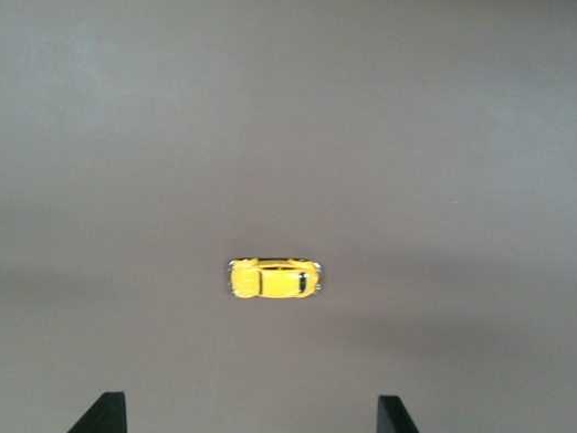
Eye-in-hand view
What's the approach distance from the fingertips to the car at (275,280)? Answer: approx. 34 cm
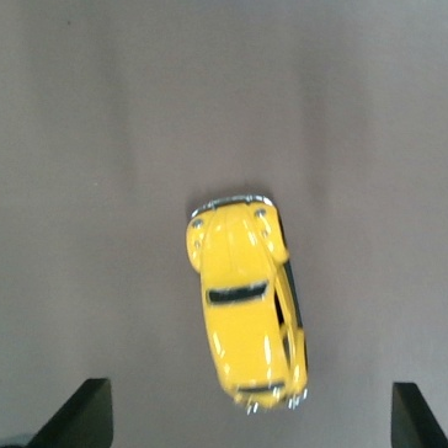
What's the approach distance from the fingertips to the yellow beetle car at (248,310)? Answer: approx. 5 cm
